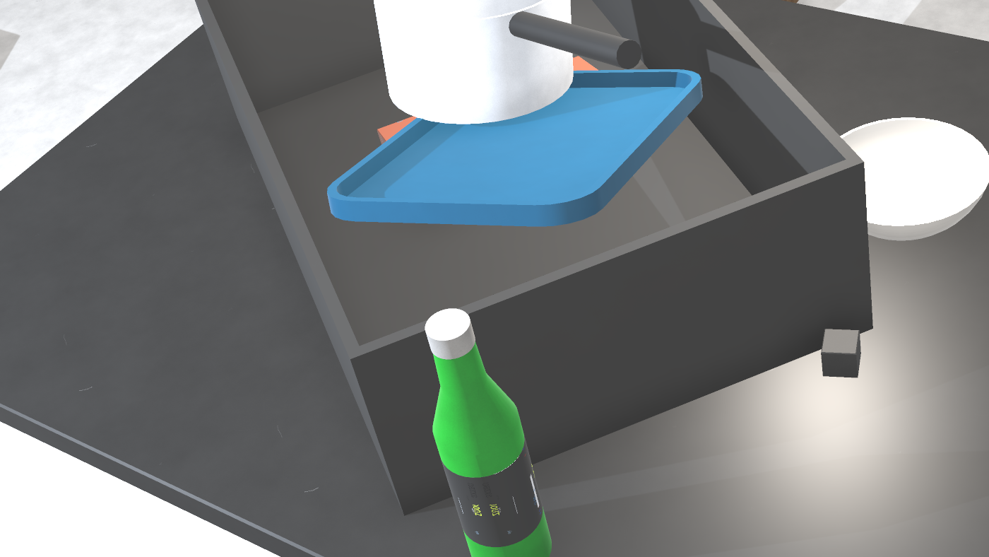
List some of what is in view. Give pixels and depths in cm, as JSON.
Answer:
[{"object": "pot", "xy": [486, 56], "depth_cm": 137.9}, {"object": "bowl", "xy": [918, 175], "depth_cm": 144.0}]

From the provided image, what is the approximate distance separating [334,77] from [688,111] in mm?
471

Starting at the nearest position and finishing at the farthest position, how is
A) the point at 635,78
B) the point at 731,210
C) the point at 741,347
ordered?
the point at 731,210 < the point at 741,347 < the point at 635,78

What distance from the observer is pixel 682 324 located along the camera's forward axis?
1.251m

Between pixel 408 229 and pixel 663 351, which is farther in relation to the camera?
pixel 408 229

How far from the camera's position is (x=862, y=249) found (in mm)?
1268

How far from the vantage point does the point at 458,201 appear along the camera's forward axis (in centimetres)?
123.0

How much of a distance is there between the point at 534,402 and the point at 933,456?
0.295m

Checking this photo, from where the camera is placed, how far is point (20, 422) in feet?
4.767

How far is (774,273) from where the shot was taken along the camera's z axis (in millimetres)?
1251

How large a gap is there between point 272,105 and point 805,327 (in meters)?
0.665

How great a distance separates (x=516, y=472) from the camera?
1.142 metres

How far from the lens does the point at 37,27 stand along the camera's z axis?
3.394m

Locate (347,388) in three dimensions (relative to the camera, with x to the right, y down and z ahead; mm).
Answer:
(-122, 92, 1388)

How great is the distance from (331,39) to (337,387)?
450mm

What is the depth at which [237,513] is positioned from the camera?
1.307m

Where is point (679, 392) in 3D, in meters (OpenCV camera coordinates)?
(0.144, 0.089, 1.294)

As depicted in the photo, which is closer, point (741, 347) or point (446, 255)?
point (741, 347)
